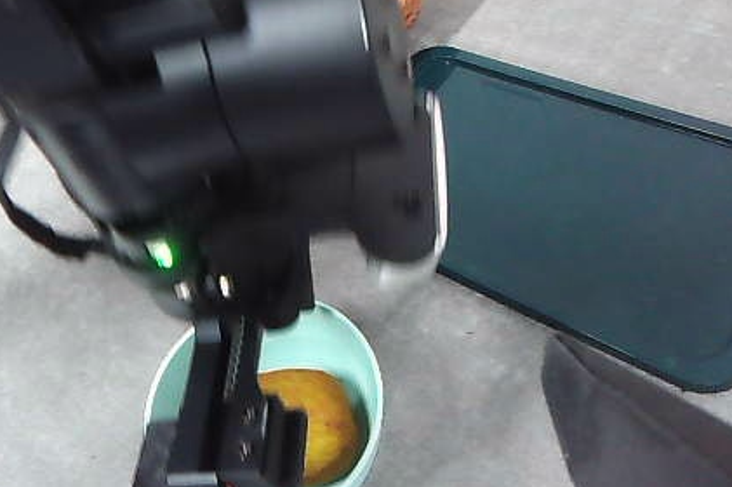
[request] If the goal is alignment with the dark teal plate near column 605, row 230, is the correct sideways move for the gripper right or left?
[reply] right
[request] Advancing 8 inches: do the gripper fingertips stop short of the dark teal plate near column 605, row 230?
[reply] yep
